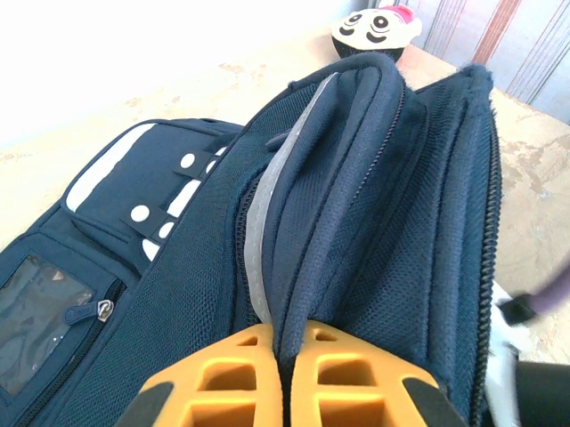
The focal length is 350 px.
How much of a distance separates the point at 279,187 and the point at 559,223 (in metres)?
0.47

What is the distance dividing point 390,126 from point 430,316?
48 millimetres

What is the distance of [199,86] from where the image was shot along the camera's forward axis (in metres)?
0.56

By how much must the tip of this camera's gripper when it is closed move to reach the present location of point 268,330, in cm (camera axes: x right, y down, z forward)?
(-0.4, -0.5, -1.0)

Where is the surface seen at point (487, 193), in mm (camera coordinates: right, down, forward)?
(51, -4, 85)

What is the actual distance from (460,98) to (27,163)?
0.52 meters

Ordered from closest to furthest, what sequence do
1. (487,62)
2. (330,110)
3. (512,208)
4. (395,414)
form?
(395,414), (330,110), (512,208), (487,62)

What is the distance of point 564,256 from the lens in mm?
393

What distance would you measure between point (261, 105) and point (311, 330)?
49.2 centimetres

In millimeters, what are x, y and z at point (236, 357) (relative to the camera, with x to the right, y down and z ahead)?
(-9, 30, 72)

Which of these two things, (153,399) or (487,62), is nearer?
(153,399)

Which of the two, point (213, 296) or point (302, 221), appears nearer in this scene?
point (302, 221)

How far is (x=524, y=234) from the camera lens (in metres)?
0.41

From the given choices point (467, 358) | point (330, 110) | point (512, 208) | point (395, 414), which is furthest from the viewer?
point (512, 208)

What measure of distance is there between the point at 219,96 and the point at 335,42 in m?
0.22

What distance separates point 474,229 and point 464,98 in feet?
0.12

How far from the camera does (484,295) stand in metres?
0.08

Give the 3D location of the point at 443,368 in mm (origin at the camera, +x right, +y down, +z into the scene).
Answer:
(33, 32, 70)

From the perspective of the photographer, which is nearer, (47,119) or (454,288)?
(454,288)

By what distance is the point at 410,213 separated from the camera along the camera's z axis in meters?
0.09

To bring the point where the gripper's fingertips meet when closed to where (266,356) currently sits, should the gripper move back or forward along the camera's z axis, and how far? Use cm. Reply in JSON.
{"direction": "back", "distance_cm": 2.2}

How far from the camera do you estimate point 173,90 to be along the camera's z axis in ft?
1.82

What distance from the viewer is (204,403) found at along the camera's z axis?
0.192 feet

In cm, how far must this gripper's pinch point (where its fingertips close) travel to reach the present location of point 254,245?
2.8

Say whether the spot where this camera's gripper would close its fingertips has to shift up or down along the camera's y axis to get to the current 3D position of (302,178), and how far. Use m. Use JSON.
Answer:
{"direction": "up", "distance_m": 0.044}

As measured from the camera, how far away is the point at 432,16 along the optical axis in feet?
2.24

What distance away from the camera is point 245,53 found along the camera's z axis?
63.0 centimetres
